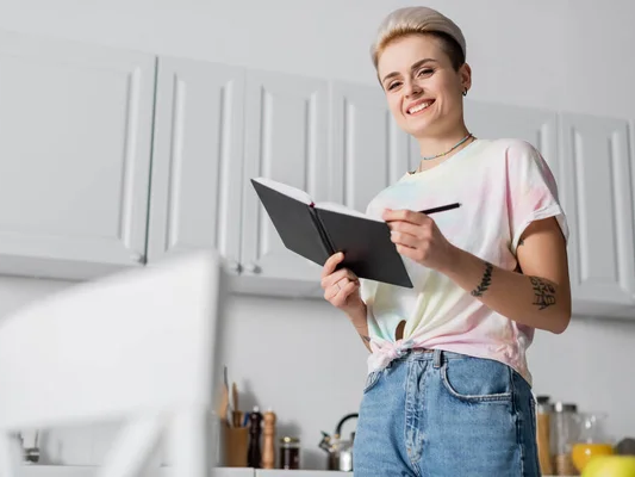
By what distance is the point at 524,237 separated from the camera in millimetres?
1371

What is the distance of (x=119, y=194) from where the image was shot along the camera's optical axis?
9.55 feet

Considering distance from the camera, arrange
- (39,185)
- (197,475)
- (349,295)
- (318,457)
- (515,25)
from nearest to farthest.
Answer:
(197,475)
(349,295)
(39,185)
(318,457)
(515,25)

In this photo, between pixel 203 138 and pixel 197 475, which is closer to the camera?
pixel 197 475

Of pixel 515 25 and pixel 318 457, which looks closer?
pixel 318 457

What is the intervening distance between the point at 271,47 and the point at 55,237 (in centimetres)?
134

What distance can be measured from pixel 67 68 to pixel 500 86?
6.34 ft

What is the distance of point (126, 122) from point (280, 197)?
1.71 m

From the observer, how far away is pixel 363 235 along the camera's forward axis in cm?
134

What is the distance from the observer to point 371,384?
137 cm

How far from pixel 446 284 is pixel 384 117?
2013mm

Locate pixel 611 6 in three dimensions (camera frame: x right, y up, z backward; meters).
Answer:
(1.40, 1.10, -4.29)

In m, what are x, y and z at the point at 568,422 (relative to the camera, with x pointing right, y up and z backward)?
(0.98, -0.72, -3.53)

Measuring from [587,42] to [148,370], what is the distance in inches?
158

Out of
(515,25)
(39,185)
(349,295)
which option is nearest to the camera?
(349,295)

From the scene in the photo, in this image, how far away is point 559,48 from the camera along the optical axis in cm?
415

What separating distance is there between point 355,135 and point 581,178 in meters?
0.96

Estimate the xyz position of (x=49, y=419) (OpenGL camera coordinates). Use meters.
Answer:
(-0.19, -0.13, -0.64)

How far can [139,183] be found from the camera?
9.64 feet

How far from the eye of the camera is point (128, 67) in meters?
3.03

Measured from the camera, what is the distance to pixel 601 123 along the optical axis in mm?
3623

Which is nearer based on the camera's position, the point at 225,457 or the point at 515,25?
the point at 225,457

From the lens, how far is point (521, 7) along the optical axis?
414 centimetres
